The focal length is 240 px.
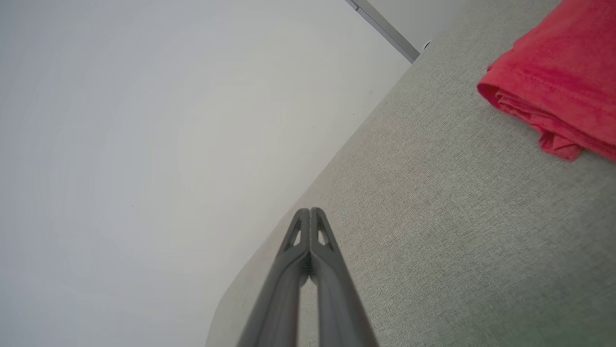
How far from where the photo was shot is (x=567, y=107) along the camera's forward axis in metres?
0.131

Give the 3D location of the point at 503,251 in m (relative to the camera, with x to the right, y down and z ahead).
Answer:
(0.121, 0.049, 0.145)

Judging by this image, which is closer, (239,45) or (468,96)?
(468,96)

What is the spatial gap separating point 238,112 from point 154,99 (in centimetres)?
19.2

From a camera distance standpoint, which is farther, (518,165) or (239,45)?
(239,45)

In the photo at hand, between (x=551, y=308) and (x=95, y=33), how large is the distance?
769 millimetres

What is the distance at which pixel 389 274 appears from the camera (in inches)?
8.05

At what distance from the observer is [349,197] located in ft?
1.013

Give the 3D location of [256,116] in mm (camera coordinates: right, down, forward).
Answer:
(-128, -141, 607)

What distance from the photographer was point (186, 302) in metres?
0.709

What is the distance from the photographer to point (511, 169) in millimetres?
162

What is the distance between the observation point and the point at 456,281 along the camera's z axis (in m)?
0.160

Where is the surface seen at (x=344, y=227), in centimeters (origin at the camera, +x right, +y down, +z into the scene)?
(4.4, 6.6, 28.5)

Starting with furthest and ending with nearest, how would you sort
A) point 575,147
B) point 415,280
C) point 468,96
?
point 468,96, point 415,280, point 575,147

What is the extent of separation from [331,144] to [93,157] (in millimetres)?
599

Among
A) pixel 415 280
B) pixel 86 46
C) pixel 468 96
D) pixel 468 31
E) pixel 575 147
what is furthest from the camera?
pixel 86 46

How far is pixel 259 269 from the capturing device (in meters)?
0.464

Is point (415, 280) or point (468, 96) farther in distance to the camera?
point (468, 96)

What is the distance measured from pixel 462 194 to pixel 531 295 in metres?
0.078

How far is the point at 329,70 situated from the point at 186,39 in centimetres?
32.4

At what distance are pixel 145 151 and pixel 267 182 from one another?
0.317 m

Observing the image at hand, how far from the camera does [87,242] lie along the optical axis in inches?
26.00

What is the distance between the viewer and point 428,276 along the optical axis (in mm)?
178
